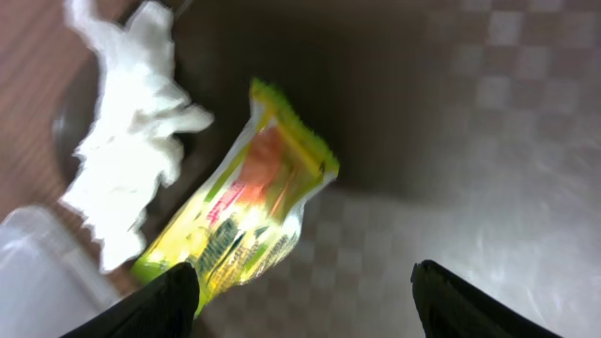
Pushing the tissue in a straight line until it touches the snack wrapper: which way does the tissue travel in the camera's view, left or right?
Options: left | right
right
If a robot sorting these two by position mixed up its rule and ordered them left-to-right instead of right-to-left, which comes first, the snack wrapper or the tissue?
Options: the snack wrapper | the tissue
the tissue
